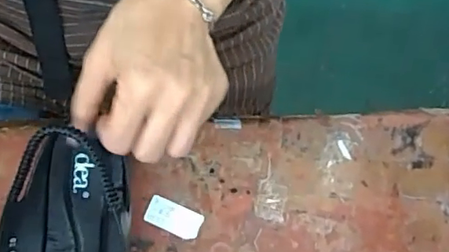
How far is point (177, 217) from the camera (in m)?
0.387
